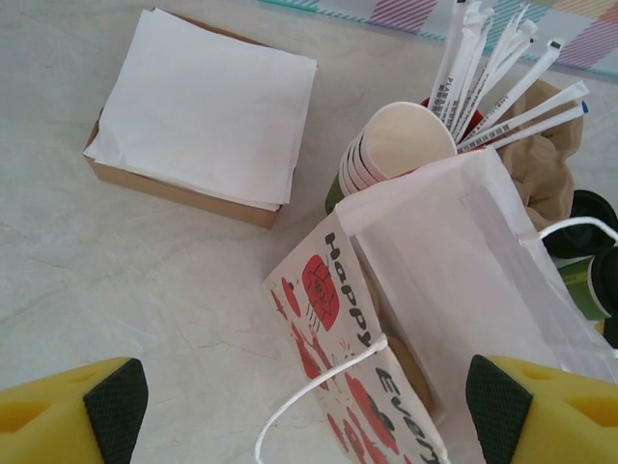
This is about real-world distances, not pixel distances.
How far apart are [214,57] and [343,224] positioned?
0.34m

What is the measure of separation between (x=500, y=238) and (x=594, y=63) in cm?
67.4

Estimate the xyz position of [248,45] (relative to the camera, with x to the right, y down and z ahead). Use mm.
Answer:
(-65, -223, 450)

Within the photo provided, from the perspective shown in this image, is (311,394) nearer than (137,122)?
No

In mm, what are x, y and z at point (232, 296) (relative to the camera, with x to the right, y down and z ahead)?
(-80, 71, 426)

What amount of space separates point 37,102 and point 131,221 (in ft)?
0.60

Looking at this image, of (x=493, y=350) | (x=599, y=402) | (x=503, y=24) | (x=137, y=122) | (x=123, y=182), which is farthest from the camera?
(x=503, y=24)

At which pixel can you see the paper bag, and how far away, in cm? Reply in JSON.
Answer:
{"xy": [323, 300], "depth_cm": 24.8}

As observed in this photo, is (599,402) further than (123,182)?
No

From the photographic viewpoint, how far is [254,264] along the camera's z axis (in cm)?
44.2

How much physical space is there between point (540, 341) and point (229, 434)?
0.988 feet

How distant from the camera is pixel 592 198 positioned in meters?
0.51

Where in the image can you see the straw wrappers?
(480, 72)

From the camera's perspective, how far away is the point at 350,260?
0.640 ft

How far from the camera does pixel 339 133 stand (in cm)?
51.9

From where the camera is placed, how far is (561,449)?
0.06 meters

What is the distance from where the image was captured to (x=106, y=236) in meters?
0.41

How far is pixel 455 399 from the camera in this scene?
37.7 centimetres

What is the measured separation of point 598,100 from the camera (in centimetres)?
66.7
